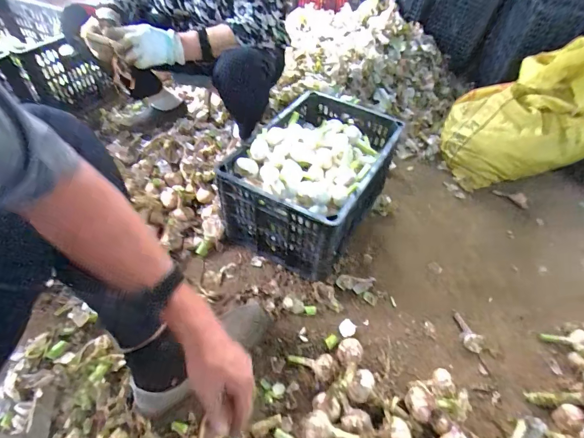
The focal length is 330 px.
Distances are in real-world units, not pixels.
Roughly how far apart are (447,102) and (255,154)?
976 millimetres

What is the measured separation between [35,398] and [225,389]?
45.7 cm

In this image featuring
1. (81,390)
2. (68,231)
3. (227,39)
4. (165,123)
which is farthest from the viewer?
(165,123)

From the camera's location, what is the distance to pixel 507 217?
1.07 m

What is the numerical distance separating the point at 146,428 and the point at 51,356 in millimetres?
254

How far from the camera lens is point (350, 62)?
47.22 inches

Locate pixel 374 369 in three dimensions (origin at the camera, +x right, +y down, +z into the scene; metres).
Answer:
(0.173, 0.314, 0.687)

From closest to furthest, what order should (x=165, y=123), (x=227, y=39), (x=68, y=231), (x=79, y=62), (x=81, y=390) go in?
(x=68, y=231)
(x=81, y=390)
(x=227, y=39)
(x=79, y=62)
(x=165, y=123)

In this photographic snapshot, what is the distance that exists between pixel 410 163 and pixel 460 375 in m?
0.70

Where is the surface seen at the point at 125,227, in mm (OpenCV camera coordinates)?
(-180, 9, 360)

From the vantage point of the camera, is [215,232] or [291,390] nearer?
[291,390]

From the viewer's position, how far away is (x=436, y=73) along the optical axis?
137.3cm

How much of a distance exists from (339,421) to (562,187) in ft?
3.72

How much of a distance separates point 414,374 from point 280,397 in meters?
0.28

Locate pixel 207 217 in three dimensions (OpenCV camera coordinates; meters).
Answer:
(-0.220, -0.004, 0.872)

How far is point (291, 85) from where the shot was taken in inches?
47.88

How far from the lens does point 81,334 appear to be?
703mm

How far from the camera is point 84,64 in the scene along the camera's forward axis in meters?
1.07

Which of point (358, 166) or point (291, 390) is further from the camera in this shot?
point (358, 166)

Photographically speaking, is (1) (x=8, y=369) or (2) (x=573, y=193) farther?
(2) (x=573, y=193)

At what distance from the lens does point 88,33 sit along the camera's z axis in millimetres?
750

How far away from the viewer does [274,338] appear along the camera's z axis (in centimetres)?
71.3

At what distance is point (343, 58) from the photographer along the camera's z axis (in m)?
1.25
